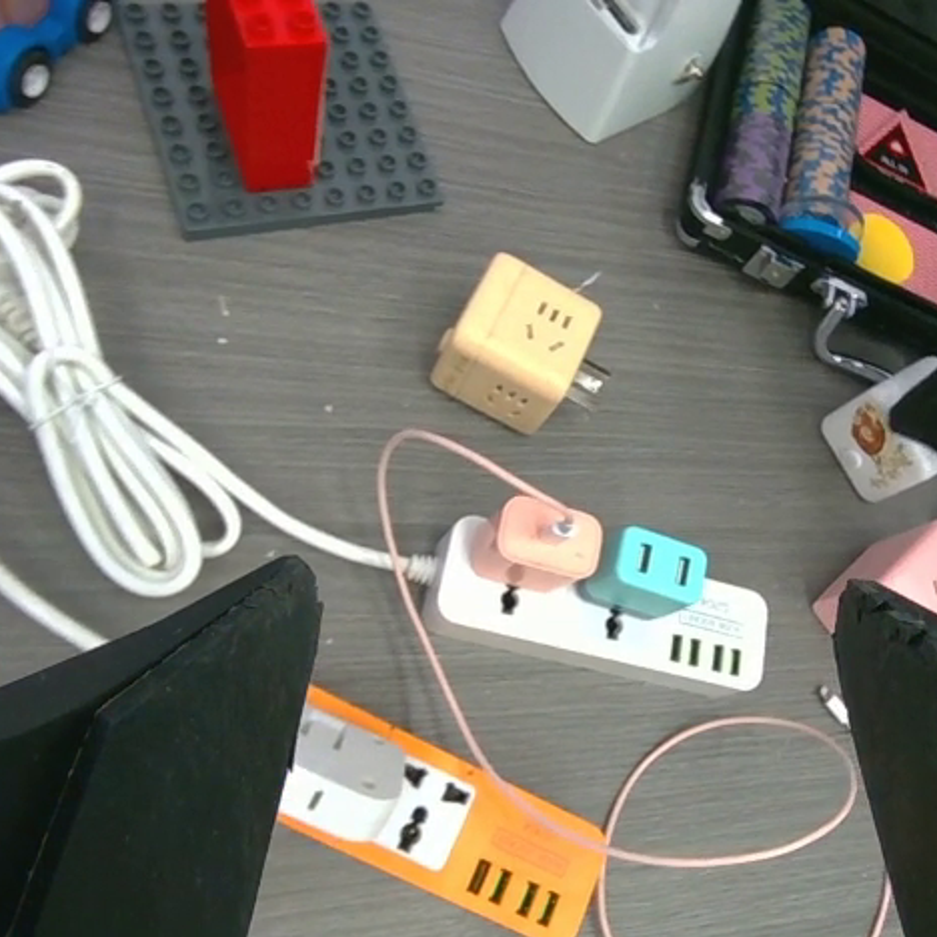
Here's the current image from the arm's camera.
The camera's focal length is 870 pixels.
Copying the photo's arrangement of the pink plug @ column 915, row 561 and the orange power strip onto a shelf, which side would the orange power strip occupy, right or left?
left
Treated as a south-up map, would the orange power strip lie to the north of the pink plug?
yes
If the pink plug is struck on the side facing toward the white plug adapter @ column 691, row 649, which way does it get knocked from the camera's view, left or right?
right
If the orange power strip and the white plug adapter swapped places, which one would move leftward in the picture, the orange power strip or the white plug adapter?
the white plug adapter
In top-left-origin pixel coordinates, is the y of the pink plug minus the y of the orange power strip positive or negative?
negative
